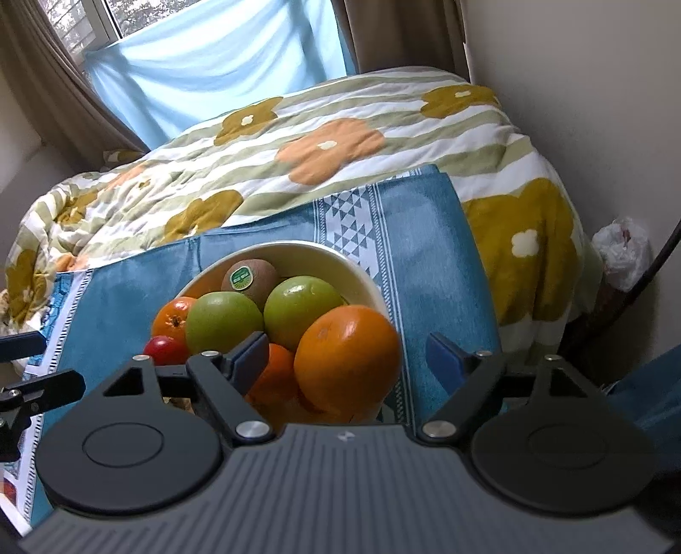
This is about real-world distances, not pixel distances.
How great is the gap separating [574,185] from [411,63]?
87.8 cm

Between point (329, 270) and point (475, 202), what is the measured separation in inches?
15.54

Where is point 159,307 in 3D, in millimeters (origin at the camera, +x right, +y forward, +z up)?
(-203, 304, -48)

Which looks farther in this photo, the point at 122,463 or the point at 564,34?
the point at 564,34

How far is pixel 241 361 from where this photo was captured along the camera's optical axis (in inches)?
4.18

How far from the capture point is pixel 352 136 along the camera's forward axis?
2.579ft

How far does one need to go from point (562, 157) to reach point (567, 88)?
21.1cm

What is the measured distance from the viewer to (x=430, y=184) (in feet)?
0.99

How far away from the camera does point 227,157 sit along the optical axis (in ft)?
3.00

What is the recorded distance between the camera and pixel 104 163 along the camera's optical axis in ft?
4.60

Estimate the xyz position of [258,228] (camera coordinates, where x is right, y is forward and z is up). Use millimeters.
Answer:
(-97, 347, 40)

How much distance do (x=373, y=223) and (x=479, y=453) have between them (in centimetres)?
25.9

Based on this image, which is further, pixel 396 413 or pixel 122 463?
pixel 396 413

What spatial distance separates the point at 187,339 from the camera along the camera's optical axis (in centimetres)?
19.0

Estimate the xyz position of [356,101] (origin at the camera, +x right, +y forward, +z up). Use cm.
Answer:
(3.6, 90.7, 50.9)

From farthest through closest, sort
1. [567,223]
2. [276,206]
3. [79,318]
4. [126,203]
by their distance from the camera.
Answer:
[126,203] → [276,206] → [567,223] → [79,318]

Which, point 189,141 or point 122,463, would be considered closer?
point 122,463

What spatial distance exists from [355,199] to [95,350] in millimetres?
362

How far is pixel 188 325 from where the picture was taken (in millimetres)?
191

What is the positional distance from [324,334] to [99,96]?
1.91m

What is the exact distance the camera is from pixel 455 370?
103 mm

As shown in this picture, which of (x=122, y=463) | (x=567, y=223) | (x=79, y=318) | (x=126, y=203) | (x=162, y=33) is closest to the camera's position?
(x=122, y=463)

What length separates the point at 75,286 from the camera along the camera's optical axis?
1.290 feet
